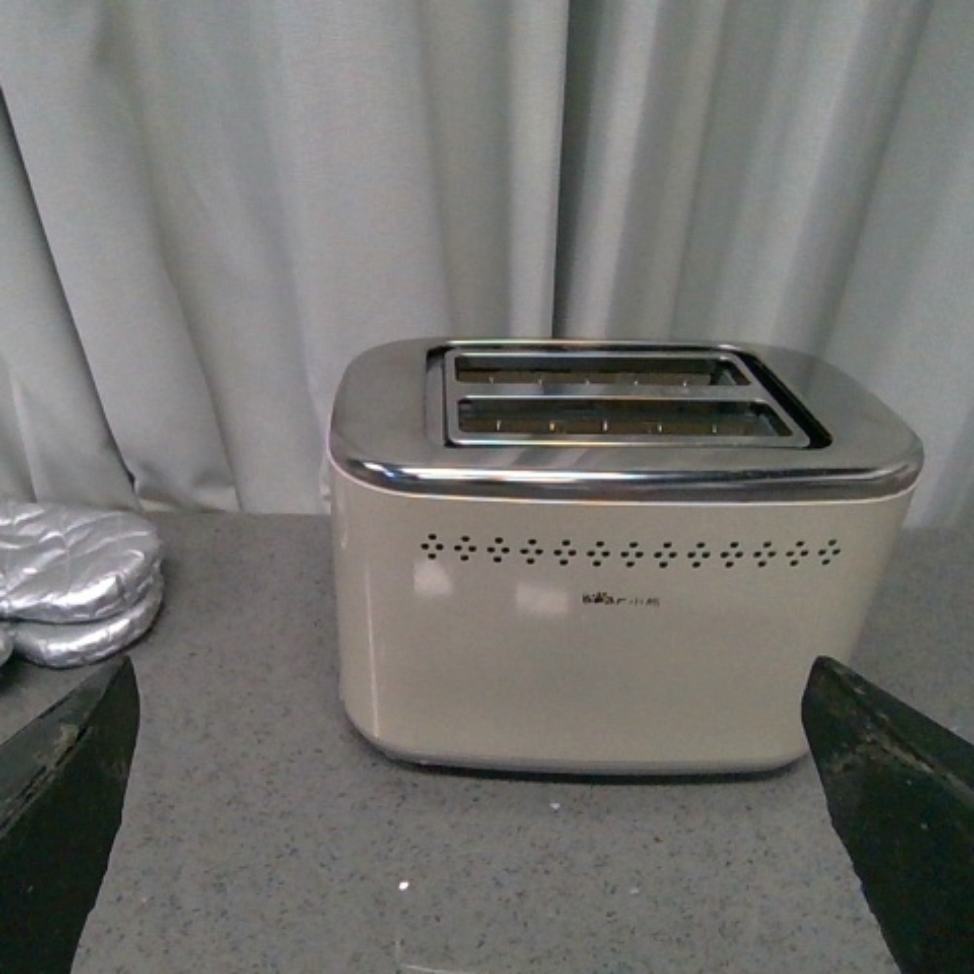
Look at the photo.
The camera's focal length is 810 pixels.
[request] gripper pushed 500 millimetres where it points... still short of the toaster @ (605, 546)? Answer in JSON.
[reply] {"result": false}
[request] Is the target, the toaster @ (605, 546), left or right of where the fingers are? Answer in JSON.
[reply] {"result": "right"}
